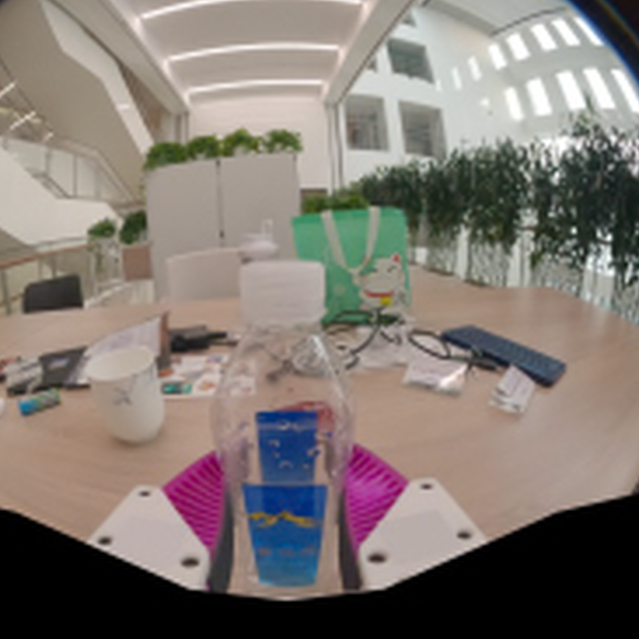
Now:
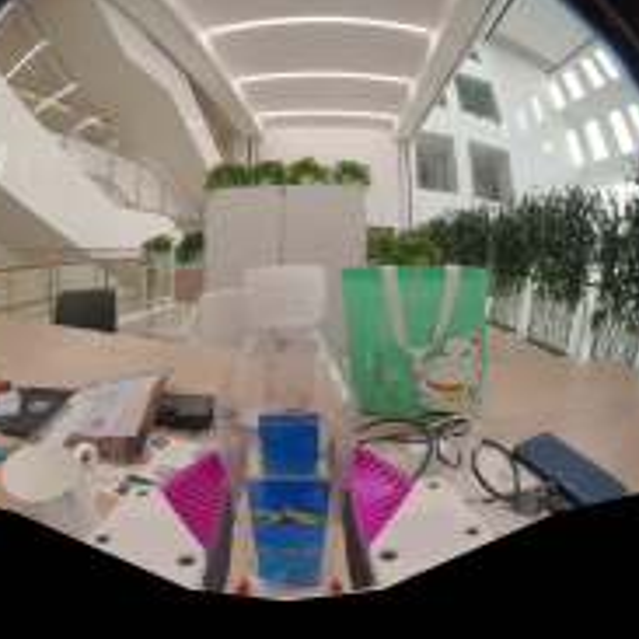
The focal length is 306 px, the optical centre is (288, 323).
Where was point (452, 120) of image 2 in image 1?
[382, 82]
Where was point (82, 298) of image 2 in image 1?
[48, 286]
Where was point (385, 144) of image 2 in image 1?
[314, 109]
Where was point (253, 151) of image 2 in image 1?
[182, 127]
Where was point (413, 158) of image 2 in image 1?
[343, 121]
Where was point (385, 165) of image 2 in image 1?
[315, 129]
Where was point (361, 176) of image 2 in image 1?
[292, 142]
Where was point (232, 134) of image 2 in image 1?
[160, 113]
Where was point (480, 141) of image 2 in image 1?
[411, 100]
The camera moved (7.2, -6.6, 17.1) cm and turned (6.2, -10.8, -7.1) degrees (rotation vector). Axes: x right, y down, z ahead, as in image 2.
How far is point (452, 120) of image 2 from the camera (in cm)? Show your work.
Same point in image 1: (382, 82)
Lens distortion: too large to triangulate
Depth by eye ≈ 519.2 cm
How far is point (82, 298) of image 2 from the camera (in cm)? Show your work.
Same point in image 1: (48, 286)
Lens distortion: too large to triangulate
Depth by eye ≈ 140.2 cm
